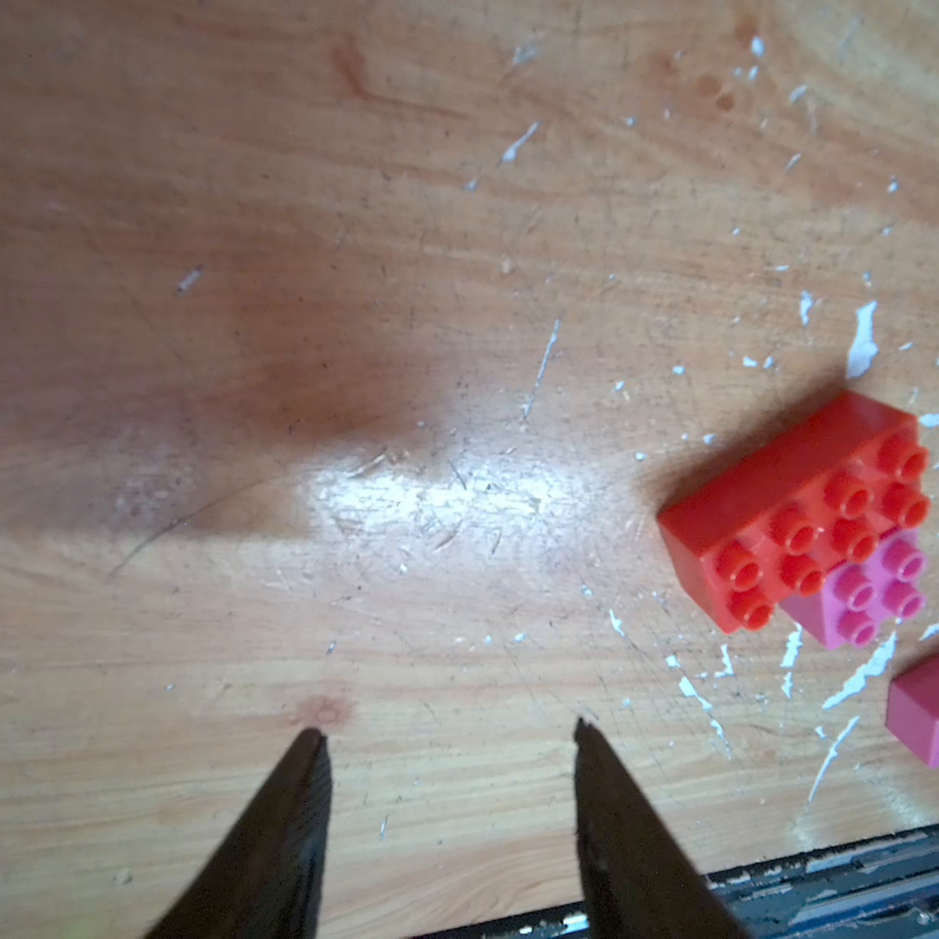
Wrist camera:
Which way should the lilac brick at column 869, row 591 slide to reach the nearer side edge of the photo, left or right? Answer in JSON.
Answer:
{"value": "right"}
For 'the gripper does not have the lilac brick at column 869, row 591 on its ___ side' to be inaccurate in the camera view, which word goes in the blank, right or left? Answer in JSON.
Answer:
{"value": "right"}
